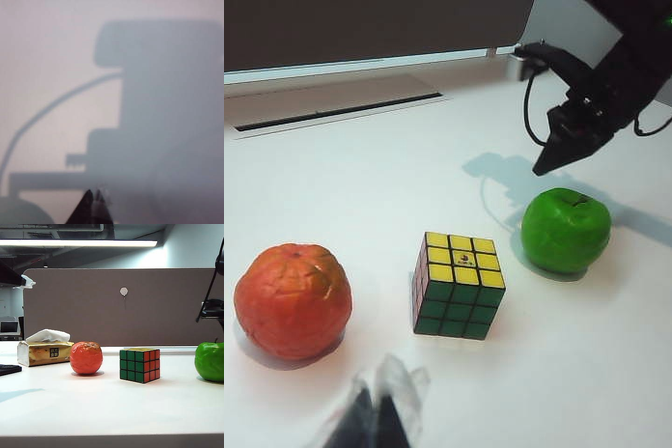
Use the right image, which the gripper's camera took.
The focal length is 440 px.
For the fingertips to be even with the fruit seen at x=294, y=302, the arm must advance 14 cm.
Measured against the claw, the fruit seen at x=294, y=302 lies left.
